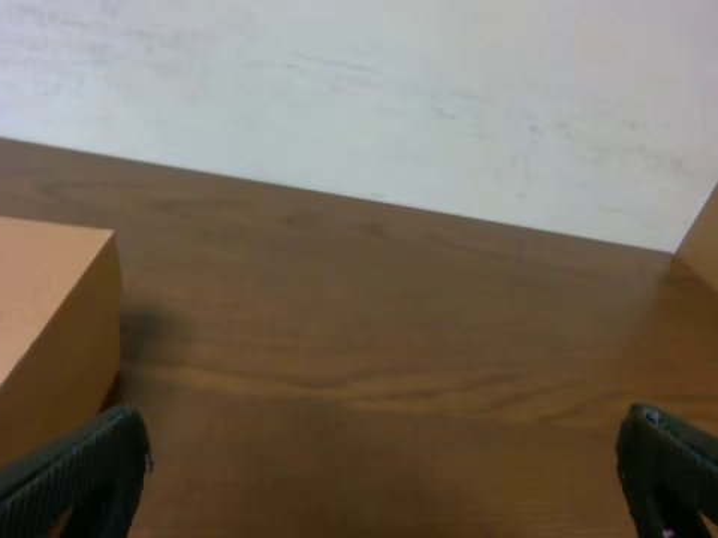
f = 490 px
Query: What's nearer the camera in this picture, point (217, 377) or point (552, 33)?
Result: point (217, 377)
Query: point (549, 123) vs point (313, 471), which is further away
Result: point (549, 123)
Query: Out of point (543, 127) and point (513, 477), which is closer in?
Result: point (513, 477)
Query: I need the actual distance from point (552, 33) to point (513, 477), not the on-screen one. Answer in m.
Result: 0.476
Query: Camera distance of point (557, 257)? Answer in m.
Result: 0.594
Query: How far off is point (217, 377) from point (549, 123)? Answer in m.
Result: 0.490
